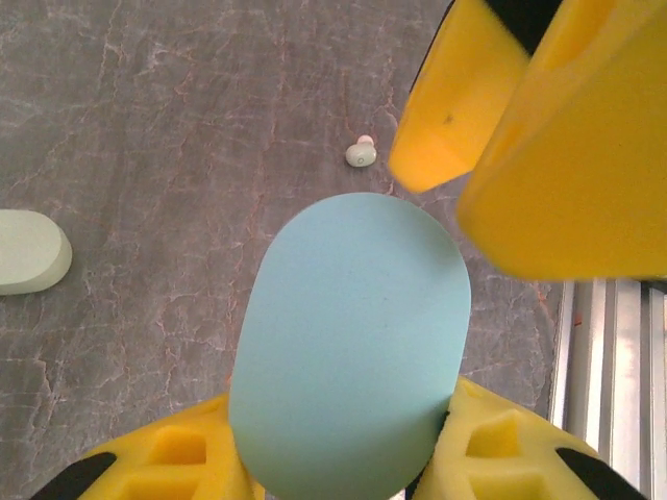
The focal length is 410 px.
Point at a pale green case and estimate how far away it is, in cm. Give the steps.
Location: (26, 250)
Opposite edges: (36, 211), (36, 292)
Size in the image = 292 - 211 = 81 px
Physical size ≈ 4.1 cm
Distance from the camera = focal length × physical size / size in the image = 410 × 4.1 / 81 = 20.8 cm
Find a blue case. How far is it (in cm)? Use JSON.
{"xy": [349, 344], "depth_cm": 6.9}
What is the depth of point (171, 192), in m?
0.253
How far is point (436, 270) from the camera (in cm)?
7.3
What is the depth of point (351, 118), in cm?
30.6
